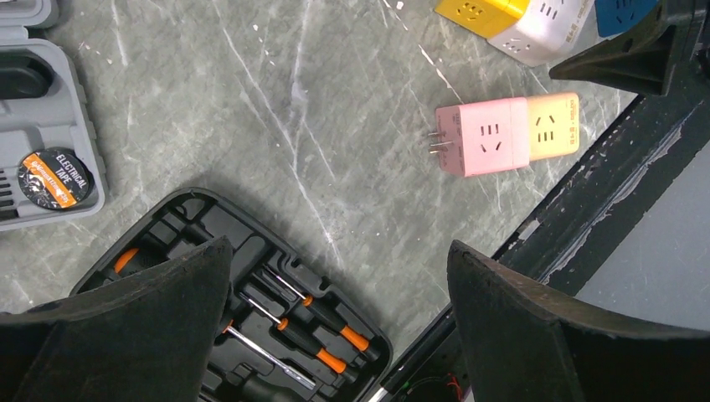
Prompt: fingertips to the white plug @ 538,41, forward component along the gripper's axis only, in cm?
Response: About 22.6 centimetres.

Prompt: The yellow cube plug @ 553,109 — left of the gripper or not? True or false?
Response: False

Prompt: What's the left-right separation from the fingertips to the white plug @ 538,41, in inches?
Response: Roughly 6.5 inches right for the white plug @ 538,41.

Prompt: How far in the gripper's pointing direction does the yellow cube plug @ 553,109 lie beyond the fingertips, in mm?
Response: Roughly 183 millimetres.

